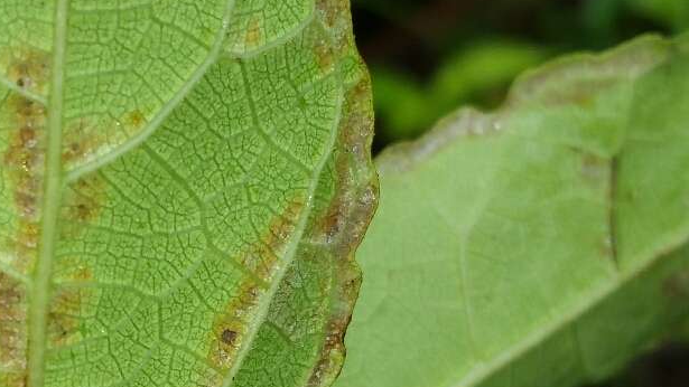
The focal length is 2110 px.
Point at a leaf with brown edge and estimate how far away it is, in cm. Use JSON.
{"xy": [28, 218], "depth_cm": 16.1}
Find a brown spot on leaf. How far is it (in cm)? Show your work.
Location: (26, 159)
Edge pixels: (19, 91), (28, 246)
Size in the image = sqrt((28 - 19)**2 + (246 - 91)**2) = 155 px
Physical size ~ 1.2 cm
Depth = focal length * physical size / size in the image = 2110 * 1.2 / 155 = 16.3 cm
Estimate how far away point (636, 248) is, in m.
0.188
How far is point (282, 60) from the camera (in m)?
0.158
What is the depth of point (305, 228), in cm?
16.1
